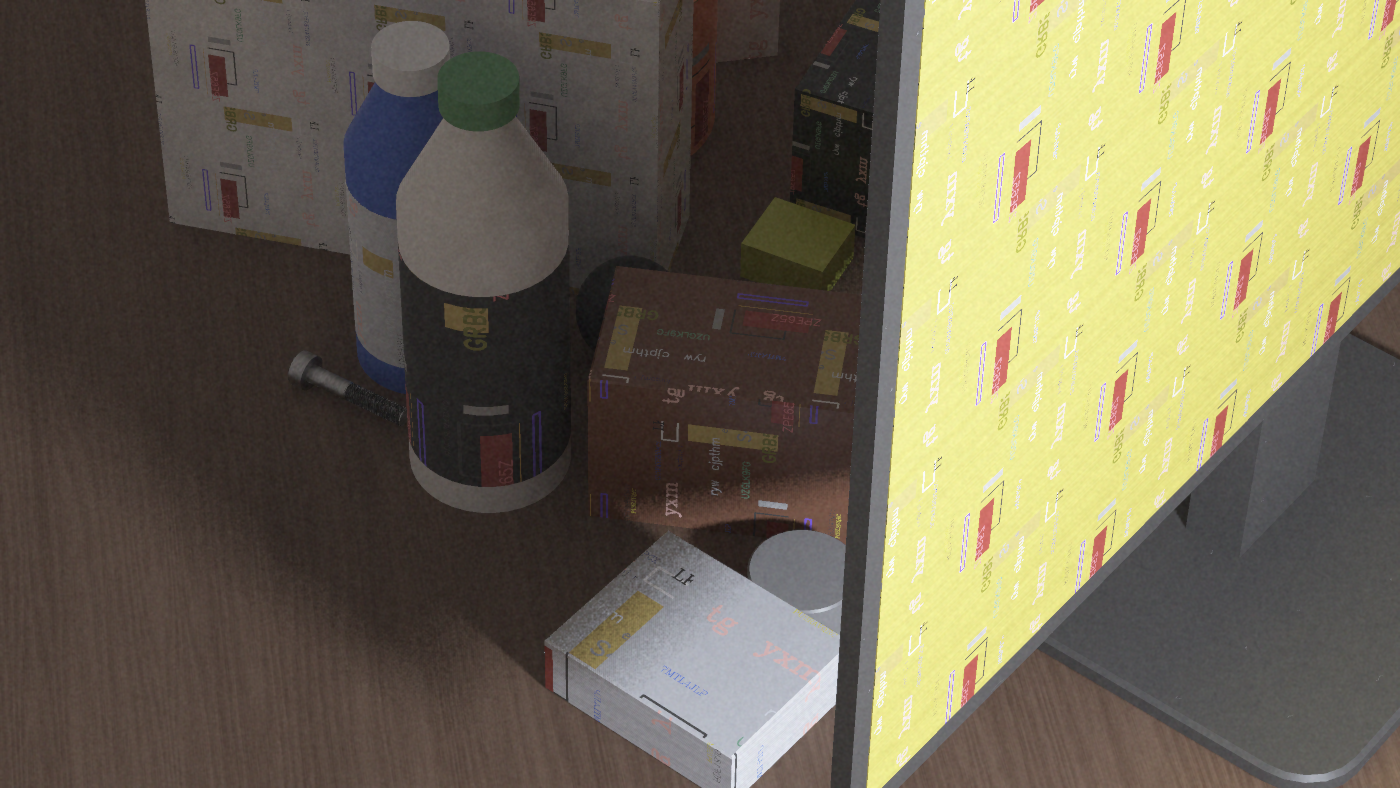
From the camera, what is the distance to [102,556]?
149.6cm

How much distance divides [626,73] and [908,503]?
15.20 inches

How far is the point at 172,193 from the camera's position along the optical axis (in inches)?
63.72

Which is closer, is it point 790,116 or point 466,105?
point 466,105

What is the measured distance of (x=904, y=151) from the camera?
1055 millimetres

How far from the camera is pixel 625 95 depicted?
1520mm

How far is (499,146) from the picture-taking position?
1.406 meters

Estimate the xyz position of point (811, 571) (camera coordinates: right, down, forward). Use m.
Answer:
(0.043, 0.068, 1.468)

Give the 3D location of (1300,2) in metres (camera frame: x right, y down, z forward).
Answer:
(0.195, -0.127, 1.240)

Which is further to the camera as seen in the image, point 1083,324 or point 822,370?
point 822,370

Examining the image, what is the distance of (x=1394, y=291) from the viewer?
161.4 centimetres

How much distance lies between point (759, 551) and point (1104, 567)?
0.177m

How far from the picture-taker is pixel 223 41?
1.550 meters

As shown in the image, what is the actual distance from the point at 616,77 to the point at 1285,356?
0.974 feet

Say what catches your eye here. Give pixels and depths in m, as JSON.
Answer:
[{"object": "box", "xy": [723, 405], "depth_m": 1.459}, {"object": "block", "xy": [797, 247], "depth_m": 1.600}]

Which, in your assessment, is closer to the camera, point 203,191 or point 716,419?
point 716,419

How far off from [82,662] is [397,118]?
0.241 metres

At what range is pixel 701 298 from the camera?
1493mm
